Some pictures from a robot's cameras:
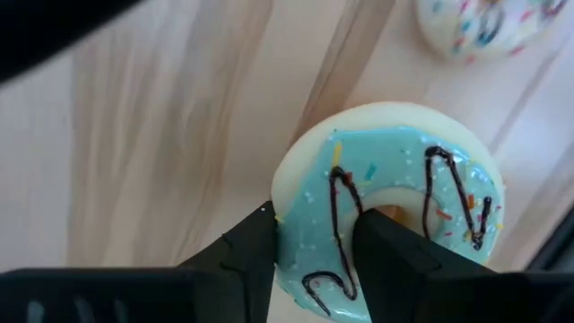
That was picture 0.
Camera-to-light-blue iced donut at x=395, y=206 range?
~9.2 cm
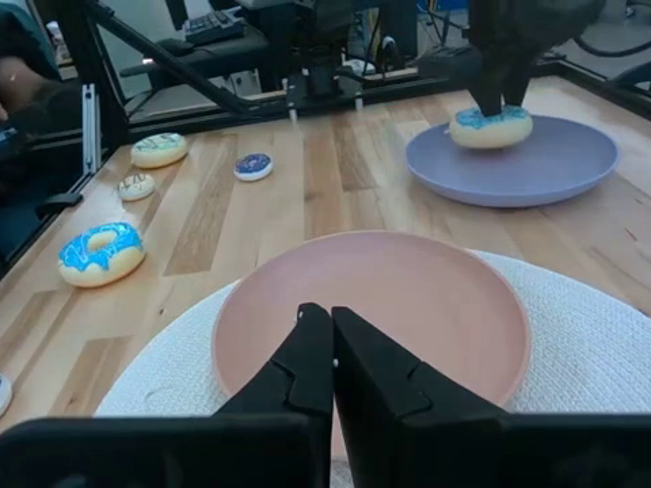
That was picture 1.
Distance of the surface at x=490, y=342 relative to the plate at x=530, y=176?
~24.2 cm
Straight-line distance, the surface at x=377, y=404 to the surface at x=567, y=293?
~29.6 cm
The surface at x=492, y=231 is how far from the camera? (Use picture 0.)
~9.5 cm
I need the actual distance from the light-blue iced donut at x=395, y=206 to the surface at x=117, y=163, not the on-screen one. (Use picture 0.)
~10.4 cm
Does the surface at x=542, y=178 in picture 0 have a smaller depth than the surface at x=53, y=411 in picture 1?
Yep
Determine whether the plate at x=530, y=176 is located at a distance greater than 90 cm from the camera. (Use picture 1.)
Nope
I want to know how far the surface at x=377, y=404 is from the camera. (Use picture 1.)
~6.8 cm
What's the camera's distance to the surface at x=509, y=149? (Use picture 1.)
~50.9 cm
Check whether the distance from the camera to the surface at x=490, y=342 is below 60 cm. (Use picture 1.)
Yep
